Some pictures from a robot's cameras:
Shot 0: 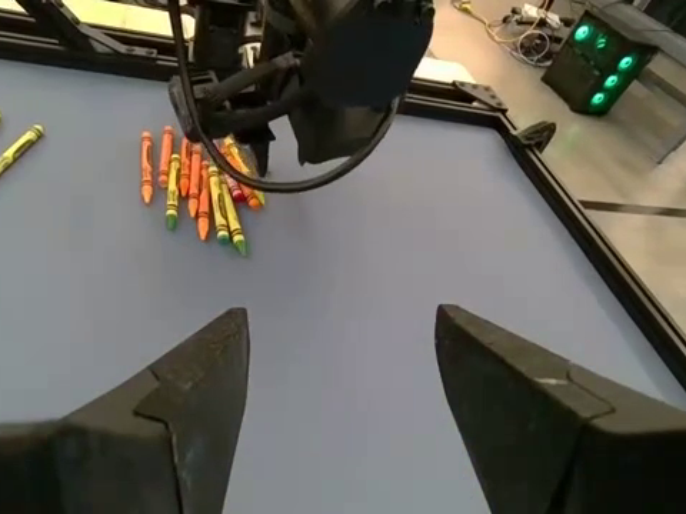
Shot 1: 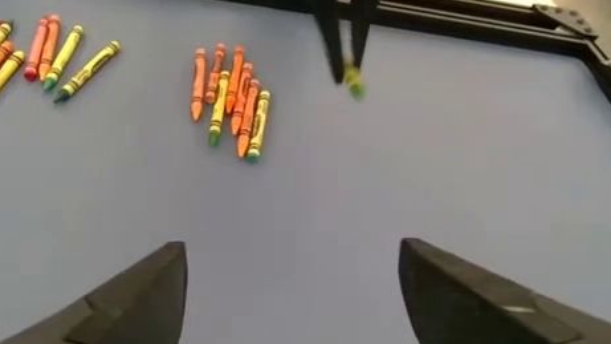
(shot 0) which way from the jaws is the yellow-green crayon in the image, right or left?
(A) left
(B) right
A
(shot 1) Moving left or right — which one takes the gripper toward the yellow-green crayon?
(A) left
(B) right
A
